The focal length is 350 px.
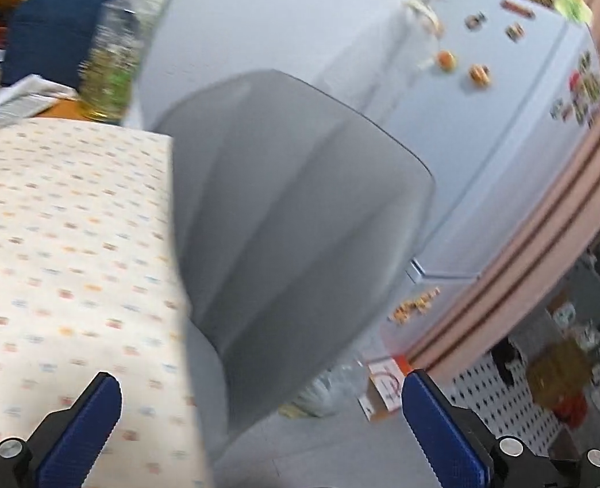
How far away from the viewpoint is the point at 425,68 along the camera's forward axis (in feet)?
2.815

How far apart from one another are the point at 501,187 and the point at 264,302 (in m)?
0.686

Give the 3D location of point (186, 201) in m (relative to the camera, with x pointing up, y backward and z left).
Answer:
(0.076, -0.585, 0.194)

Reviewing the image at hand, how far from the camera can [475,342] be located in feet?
3.857

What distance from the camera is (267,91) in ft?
1.838

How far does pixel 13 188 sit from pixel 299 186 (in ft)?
1.299

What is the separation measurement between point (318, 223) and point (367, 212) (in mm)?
78

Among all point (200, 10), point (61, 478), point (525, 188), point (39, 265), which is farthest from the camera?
point (525, 188)

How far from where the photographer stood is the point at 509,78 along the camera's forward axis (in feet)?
2.372

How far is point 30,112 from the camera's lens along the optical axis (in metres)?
0.379

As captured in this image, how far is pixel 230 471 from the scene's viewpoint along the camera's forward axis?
2.659 feet

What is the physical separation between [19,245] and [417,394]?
30.8cm

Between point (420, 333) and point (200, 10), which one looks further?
point (420, 333)

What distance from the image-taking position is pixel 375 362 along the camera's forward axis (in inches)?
49.99

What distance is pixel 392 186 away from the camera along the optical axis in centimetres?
46.4

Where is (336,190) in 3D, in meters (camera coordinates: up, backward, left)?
(0.077, -0.505, -0.053)

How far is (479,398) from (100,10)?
2.134m

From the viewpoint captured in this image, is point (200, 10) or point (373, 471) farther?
point (373, 471)

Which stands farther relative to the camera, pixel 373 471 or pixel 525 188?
pixel 373 471

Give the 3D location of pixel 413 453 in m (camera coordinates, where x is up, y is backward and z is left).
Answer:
(-0.786, -1.139, -0.461)

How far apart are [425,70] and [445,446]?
1072mm

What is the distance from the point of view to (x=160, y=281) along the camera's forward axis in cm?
28.7

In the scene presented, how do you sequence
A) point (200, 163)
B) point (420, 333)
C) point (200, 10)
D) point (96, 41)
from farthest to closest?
point (420, 333), point (200, 10), point (200, 163), point (96, 41)
